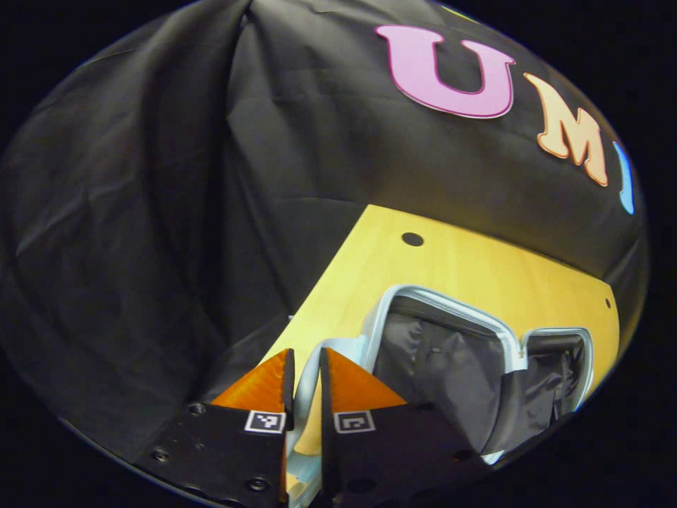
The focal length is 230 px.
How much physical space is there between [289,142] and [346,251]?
368 mm

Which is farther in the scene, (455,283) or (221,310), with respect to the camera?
(221,310)

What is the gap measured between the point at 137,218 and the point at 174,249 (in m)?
0.152

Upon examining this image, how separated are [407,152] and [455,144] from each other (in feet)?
0.385

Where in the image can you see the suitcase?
(446, 353)

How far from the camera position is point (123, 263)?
32.9 centimetres

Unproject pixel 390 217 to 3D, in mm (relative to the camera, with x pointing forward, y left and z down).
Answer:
(551, -132, -103)

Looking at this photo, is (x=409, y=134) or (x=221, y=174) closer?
(x=409, y=134)

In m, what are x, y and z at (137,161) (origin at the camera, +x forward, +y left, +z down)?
(0.298, 0.419, -0.235)

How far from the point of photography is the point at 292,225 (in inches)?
28.24

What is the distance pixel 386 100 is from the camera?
1.244ft

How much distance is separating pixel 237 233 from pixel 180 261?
0.218 m

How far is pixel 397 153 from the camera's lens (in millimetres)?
471

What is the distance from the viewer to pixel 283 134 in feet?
1.659

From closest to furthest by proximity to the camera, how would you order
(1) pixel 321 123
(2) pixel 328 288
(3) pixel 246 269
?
(2) pixel 328 288 → (1) pixel 321 123 → (3) pixel 246 269

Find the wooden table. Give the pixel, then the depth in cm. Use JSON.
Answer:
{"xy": [459, 264], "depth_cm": 41.5}

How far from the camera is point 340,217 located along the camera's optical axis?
64.5 cm

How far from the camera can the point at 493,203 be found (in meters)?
0.461

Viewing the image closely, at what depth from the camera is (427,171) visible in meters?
0.478
